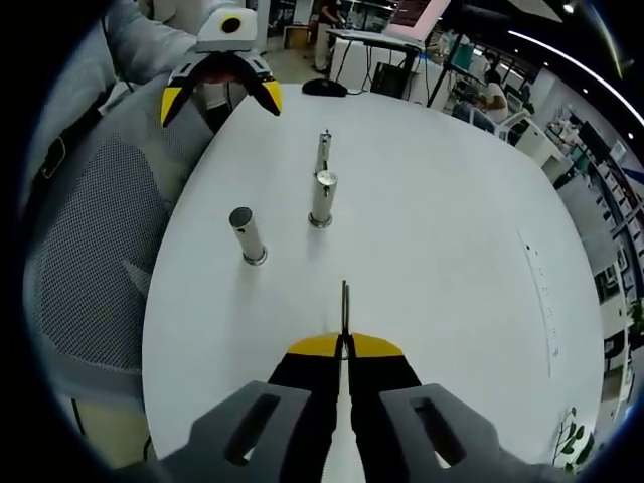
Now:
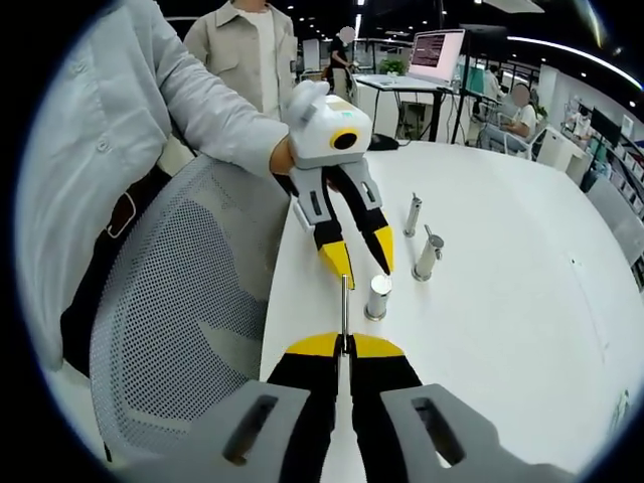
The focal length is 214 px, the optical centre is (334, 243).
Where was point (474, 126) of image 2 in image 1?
[450, 99]
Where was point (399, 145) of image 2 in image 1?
[349, 93]
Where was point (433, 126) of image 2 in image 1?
[401, 86]
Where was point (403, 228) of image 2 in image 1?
[315, 170]
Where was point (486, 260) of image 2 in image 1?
[412, 218]
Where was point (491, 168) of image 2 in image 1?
[451, 132]
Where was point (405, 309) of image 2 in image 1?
[289, 256]
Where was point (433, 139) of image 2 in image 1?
[399, 99]
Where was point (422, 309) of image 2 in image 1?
[310, 259]
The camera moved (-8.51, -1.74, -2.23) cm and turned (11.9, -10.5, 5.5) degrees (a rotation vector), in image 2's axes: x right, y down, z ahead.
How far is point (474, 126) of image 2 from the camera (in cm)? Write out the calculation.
In image 1: (450, 99)
Lens distortion: too large to triangulate
Depth by eye ≈ 202.3 cm
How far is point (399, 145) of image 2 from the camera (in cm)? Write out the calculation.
In image 1: (349, 93)
Lens distortion: too large to triangulate
Depth by eye ≈ 52.6 cm
